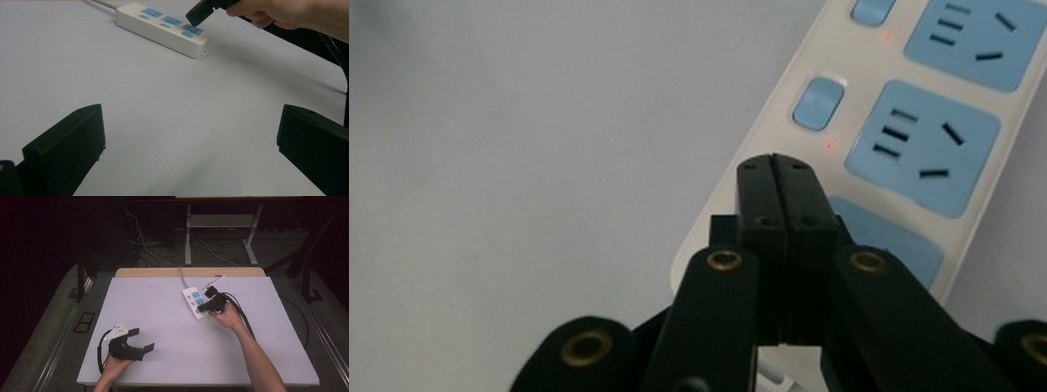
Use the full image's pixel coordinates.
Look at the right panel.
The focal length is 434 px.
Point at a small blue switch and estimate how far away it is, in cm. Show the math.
Pixel: (819, 102)
Opposite edges: (802, 94), (833, 112)
Size in pixels = √((833 − 802)² + (112 − 94)²) = 36 px
True size ≈ 1.1 cm
Distance from the camera = focal length × true size ÷ size in pixels = 434 × 1.1 ÷ 36 = 13.3 cm
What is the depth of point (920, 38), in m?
0.137
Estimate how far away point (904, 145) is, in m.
0.126
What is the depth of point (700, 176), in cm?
16.8
